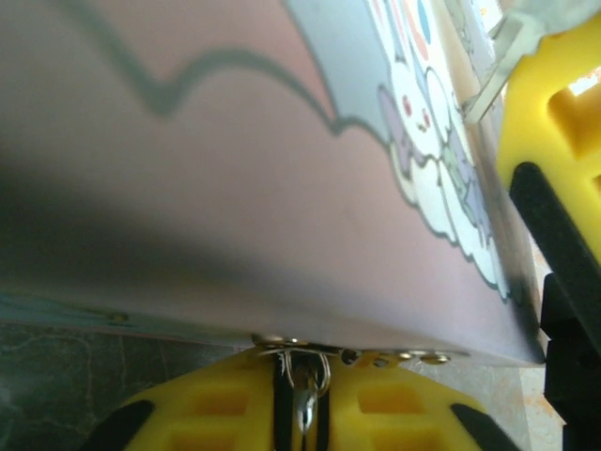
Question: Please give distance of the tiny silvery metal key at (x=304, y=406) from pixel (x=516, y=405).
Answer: 48.4 centimeters.

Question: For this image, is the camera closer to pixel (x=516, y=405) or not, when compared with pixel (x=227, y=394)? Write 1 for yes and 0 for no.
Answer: 0

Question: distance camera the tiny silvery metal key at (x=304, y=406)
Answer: 6.0 centimeters.

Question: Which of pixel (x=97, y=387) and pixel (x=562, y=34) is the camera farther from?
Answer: Pixel (x=97, y=387).

